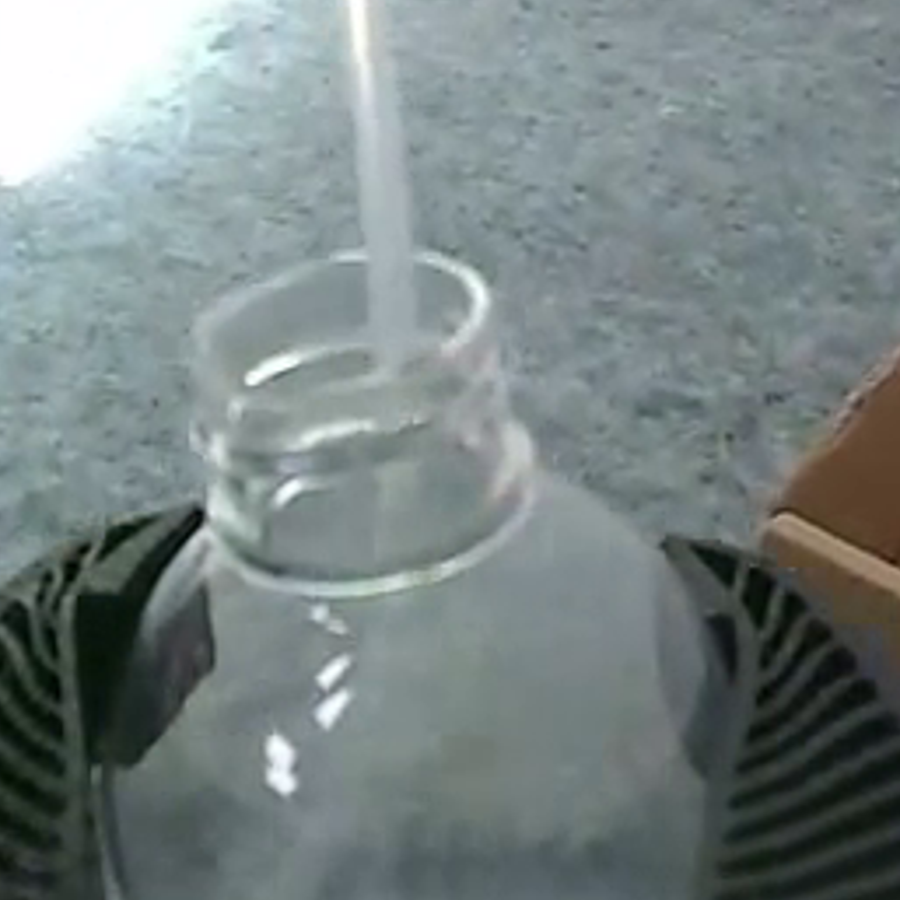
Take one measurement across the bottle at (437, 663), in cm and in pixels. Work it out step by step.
Physical size ≈ 3.9 cm
Opposite edges: (131, 663), (705, 663)
Size in pixels = 705 − 131 = 574 px
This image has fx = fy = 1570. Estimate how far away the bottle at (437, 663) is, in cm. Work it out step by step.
Distance from the camera = focal length × physical size ÷ size in pixels = 1570 × 3.9 ÷ 574 = 10.7 cm
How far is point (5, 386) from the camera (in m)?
0.337
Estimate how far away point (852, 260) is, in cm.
41.5
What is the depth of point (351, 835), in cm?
9.9
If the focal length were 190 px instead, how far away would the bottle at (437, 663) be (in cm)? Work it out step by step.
Distance from the camera = focal length × physical size ÷ size in pixels = 190 × 3.9 ÷ 574 = 1.3 cm
